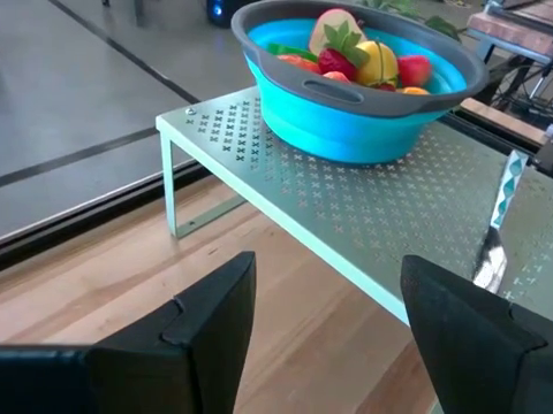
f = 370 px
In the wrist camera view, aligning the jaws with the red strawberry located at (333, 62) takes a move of 2.0cm right and 6.4cm up.
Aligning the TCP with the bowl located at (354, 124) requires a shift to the right.
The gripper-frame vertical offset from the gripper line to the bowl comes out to 2.4cm up.
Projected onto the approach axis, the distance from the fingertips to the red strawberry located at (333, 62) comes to 21.1cm.
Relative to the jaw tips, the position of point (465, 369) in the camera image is lower.
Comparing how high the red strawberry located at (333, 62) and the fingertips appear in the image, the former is higher.
